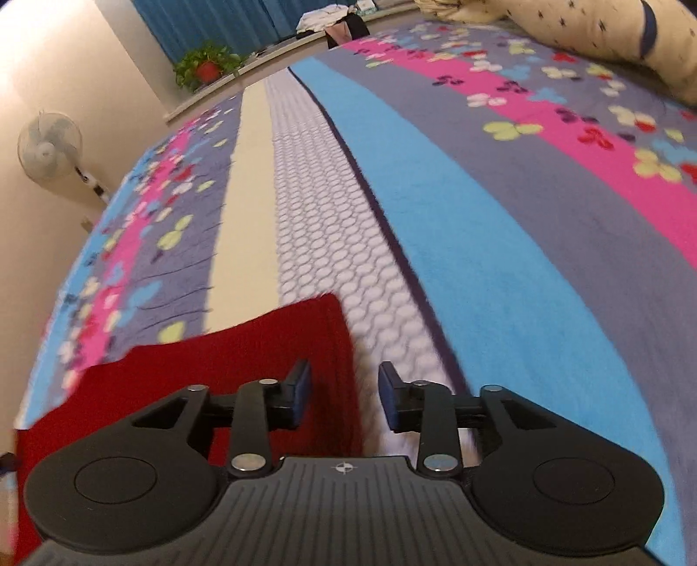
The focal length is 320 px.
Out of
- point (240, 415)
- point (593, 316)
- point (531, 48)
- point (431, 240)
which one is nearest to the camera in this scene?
point (240, 415)

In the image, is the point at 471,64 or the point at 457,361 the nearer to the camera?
the point at 457,361

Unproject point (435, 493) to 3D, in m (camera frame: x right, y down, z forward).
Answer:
(0.016, 0.036, 0.049)

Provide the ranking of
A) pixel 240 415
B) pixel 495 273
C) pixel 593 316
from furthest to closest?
pixel 495 273
pixel 593 316
pixel 240 415

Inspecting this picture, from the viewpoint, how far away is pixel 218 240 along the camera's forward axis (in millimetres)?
398

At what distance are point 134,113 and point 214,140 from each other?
4.211 ft

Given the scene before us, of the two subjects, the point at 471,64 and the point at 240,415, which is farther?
the point at 471,64

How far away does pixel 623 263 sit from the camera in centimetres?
18.2

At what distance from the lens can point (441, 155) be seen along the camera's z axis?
34.1cm

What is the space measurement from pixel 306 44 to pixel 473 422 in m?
1.949

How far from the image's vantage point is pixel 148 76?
1334 millimetres

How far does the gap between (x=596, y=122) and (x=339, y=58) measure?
0.886 meters

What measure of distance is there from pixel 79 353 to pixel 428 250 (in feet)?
1.759

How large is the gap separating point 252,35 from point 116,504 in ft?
8.366

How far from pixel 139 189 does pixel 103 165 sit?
1229 mm

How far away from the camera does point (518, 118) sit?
348mm

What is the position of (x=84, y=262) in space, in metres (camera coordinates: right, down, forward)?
(-0.672, -0.077, 0.632)

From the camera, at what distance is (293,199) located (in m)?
0.386

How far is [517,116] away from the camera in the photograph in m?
0.352

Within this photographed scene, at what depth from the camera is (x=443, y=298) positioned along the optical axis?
22.6 centimetres

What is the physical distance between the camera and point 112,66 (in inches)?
44.99

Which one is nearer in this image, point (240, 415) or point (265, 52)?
point (240, 415)

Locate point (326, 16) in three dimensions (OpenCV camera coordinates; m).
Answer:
(-0.120, -1.552, 1.349)
